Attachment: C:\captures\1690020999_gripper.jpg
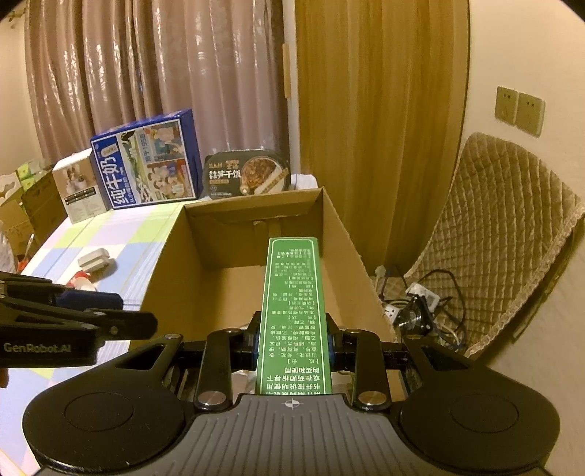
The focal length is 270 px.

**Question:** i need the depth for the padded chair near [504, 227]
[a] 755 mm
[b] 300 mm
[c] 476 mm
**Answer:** c

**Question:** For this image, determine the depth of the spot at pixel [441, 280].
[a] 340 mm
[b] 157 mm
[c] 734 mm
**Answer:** c

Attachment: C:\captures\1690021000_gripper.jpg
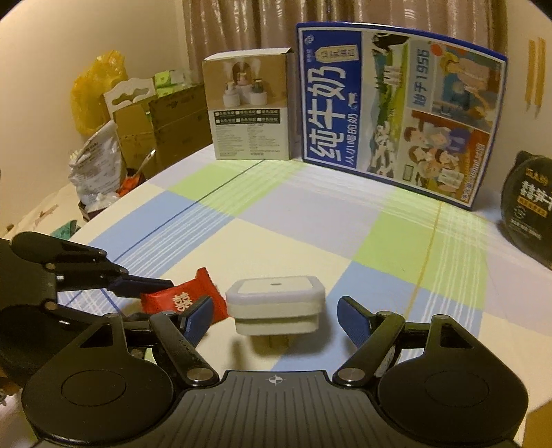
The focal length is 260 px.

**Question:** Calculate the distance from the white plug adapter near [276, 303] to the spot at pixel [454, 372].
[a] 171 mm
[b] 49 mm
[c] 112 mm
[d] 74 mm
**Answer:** c

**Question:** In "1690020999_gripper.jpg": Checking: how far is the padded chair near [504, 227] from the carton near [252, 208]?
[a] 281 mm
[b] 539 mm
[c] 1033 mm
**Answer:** b

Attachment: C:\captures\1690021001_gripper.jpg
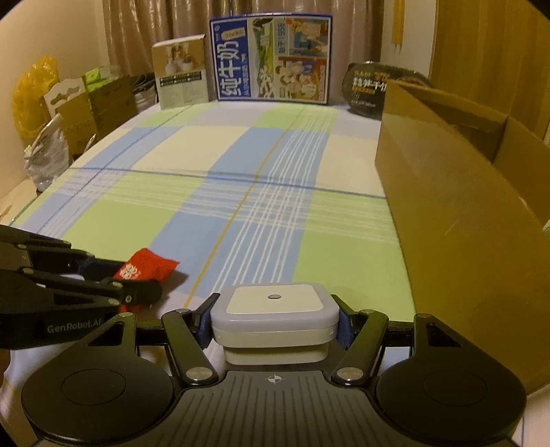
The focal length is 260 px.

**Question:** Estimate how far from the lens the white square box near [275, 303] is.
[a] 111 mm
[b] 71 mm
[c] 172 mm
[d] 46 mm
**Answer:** a

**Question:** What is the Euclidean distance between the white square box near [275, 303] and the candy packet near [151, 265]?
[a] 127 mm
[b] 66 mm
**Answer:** a

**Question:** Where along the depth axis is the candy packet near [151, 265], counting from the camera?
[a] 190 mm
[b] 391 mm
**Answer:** a

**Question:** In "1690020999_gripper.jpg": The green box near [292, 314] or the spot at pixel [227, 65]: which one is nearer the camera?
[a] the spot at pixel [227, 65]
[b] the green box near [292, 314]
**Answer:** b

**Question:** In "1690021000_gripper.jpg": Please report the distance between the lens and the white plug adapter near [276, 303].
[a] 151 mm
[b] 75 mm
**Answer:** a

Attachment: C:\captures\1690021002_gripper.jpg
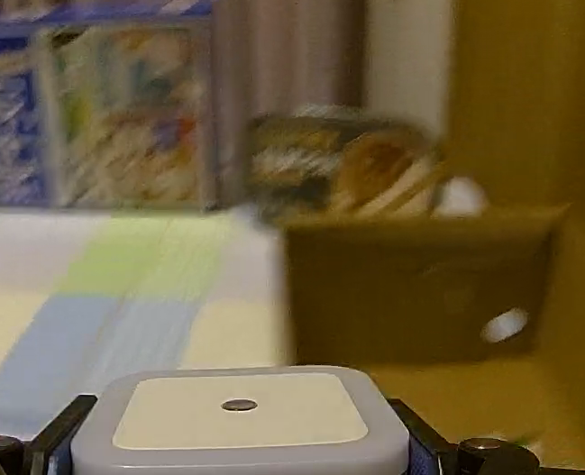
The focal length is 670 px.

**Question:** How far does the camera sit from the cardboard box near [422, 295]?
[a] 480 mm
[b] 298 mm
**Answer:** a

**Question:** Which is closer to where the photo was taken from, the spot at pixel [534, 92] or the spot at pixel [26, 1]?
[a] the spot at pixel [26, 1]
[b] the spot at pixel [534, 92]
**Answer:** b

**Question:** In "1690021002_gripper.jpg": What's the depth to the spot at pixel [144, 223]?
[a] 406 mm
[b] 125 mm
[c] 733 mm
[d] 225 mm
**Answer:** c

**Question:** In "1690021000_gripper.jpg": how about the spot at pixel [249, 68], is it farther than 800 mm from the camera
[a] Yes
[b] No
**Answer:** b

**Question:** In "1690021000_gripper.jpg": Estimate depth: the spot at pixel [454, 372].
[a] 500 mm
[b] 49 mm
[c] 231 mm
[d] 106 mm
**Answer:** b

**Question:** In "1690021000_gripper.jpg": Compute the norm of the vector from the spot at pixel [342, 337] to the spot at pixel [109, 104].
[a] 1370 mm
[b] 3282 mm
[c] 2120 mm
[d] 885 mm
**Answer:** a

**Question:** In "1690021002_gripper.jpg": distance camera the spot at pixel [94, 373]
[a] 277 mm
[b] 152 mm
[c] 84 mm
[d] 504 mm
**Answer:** d

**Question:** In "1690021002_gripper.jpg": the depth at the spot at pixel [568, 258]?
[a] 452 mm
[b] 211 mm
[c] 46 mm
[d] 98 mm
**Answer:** a

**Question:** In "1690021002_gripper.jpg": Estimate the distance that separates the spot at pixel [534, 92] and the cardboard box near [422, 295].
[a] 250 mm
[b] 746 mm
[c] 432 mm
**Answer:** c

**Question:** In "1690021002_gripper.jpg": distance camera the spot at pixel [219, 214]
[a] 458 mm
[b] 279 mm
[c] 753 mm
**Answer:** c

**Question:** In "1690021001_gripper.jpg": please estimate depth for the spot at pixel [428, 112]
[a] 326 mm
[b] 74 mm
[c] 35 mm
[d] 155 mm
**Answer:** d

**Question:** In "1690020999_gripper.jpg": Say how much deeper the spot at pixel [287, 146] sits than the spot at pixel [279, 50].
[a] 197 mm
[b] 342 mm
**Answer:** b

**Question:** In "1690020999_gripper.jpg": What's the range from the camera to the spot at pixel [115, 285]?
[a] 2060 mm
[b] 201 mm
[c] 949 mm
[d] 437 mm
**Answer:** d

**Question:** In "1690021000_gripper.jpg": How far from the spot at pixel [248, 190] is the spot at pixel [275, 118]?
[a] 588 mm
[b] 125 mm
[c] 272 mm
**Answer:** b

